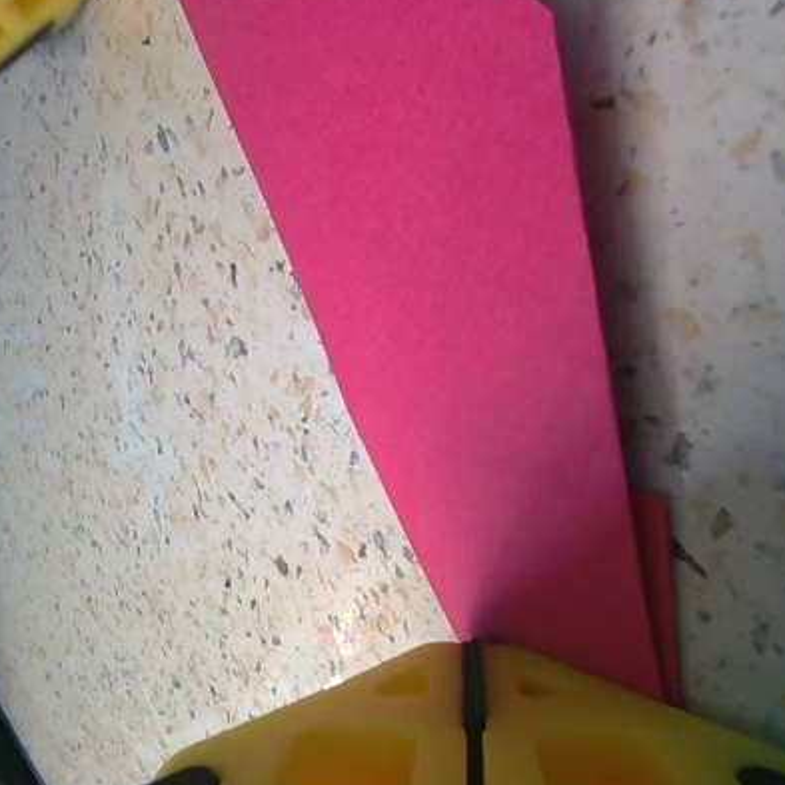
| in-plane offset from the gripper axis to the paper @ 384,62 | 0.010 meters to the left, 0.067 meters up |
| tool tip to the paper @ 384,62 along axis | 0.021 meters |
